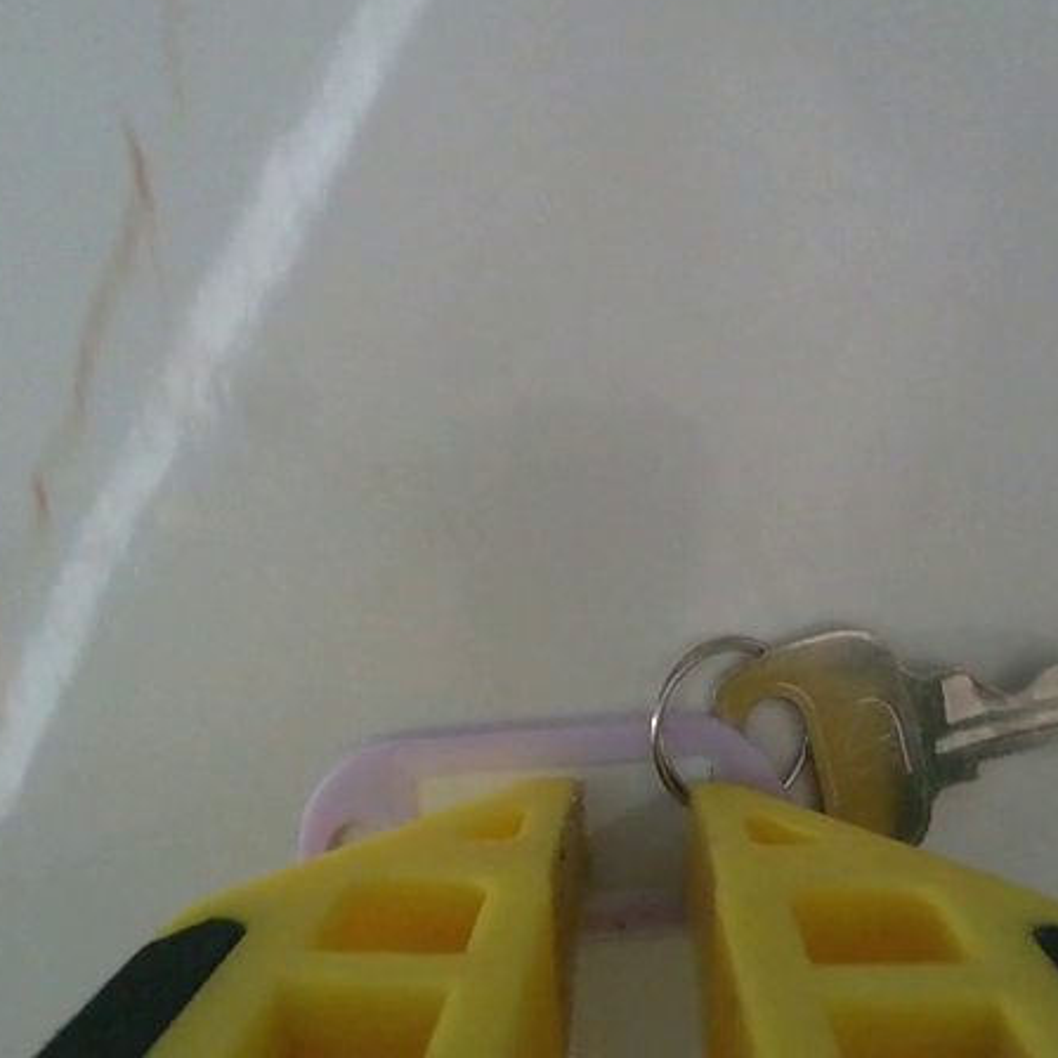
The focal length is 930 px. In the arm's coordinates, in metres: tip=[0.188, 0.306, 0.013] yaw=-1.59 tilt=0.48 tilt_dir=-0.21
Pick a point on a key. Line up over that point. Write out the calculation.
Key: pixel (981, 700)
Going straight down, the gripper lands at: (634, 821)
Offset right in the picture ≈ 0.036 m
Offset up in the picture ≈ 0.012 m
Picture right, in the arm's axes = (cos(yaw), sin(yaw)) = (cos(-1.59), sin(-1.59)) = (-0.019, -1.000)
Picture up, in the arm's axes = (-sin(yaw), cos(yaw)) = (1.000, -0.019)
Move = offset right × picture right + offset up × picture up = 0.036 × (-0.019, -1.000) + 0.012 × (1.000, -0.019) = (0.011, -0.036) m
New position = tip + move = (0.188, 0.306) + (0.011, -0.036) = (0.199, 0.270) m
Distance to move = √(0.011² + (-0.036)²) = 0.038 m
Lined up to begin with (within 0.02 m)? 0.038 ≥ 0.02, so no
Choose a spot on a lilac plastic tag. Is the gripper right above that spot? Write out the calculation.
Lilac plastic tag: pixel (426, 763)
Going straight down, the gripper lands at: (634, 821)
Offset right in the picture ≈ -0.021 m
Offset up in the picture ≈ 0.007 m
Picture right, in the arm's axes = (cos(yaw), sin(yaw)) = (cos(-1.59), sin(-1.59)) = (-0.019, -1.000)
Picture up, in the arm's axes = (-sin(yaw), cos(yaw)) = (1.000, -0.019)
Move = offset right × picture right + offset up × picture up = -0.021 × (-0.019, -1.000) + 0.007 × (1.000, -0.019) = (0.007, 0.021) m
New position = tip + move = (0.188, 0.306) + (0.007, 0.021) = (0.195, 0.327) m
Distance to move = √(0.007² + 0.021²) = 0.022 m
Lined up (within 0.02 m)? 0.022 ≥ 0.02, so no
